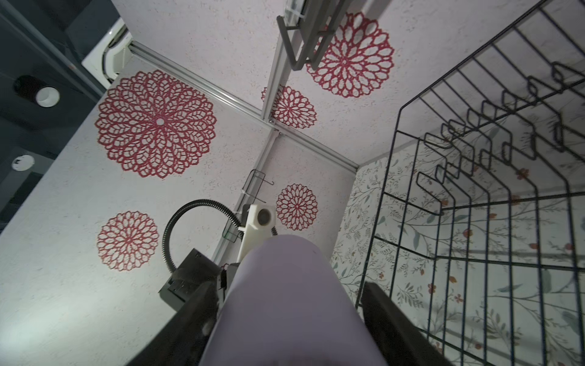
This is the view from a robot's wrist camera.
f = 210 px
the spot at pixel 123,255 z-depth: 637 mm.
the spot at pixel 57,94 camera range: 1655 mm.
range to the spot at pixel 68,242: 611 mm.
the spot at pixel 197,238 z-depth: 697 mm.
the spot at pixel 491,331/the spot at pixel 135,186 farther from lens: The spot at pixel 135,186.
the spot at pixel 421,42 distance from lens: 377 mm.
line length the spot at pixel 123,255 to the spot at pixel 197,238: 218 mm.
